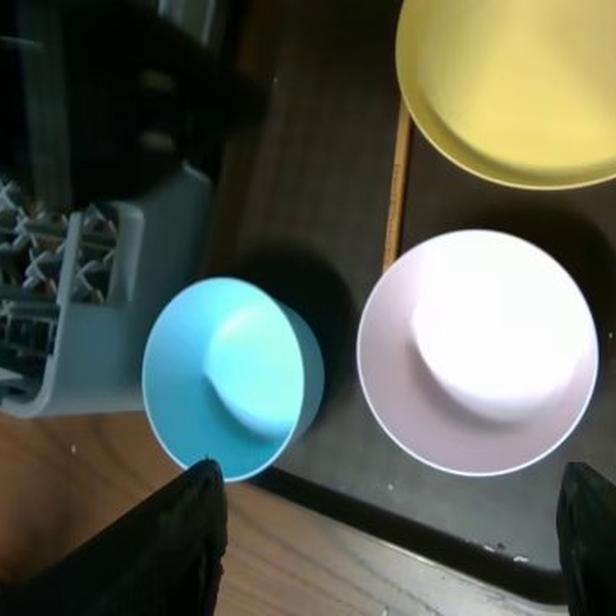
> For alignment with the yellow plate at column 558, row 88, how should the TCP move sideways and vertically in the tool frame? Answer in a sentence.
Correction is 94 mm to the right and 54 mm up.
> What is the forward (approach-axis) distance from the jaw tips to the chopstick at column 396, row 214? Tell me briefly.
262 mm or so.
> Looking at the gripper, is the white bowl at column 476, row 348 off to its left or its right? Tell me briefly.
Right, I think.
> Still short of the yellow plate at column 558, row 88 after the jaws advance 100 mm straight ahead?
Yes.
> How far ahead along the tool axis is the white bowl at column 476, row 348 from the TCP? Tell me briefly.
200 mm ahead.
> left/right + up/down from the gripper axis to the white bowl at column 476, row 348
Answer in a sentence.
The in-plane displacement from the gripper axis to the white bowl at column 476, row 348 amounts to 49 mm to the right and 79 mm down.
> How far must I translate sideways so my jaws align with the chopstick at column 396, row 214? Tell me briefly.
Estimate: 5 mm to the right.
